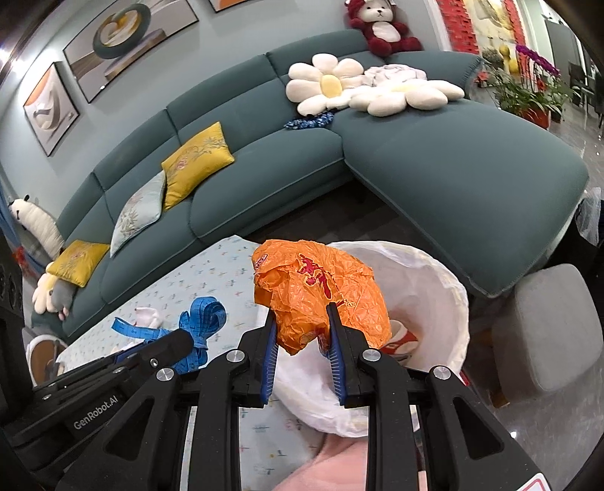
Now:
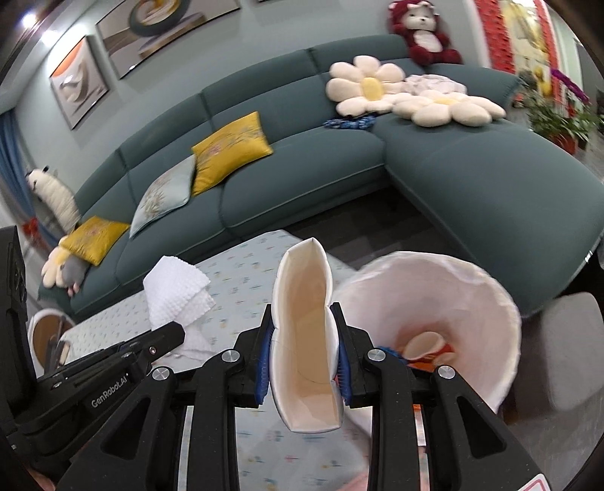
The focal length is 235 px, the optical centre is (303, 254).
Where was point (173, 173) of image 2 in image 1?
[145, 190]
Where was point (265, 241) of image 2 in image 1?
[221, 247]
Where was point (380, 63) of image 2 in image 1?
[338, 59]
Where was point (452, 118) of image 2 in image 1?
[407, 104]
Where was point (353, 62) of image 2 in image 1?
[311, 62]
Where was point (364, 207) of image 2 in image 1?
[331, 204]
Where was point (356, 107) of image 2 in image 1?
[316, 105]
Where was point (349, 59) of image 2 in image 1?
[308, 59]
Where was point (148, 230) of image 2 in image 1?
[127, 248]
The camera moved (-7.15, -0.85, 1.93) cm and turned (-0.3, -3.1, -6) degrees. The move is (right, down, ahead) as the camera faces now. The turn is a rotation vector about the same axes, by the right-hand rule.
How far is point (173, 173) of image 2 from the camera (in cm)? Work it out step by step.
Same point in image 1: (145, 190)
Lens distortion: too large to triangulate
Estimated depth ~ 103.3 cm
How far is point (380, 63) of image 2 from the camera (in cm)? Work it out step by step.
Same point in image 1: (338, 59)
Lens distortion: too large to triangulate
Estimated depth ~ 102.2 cm
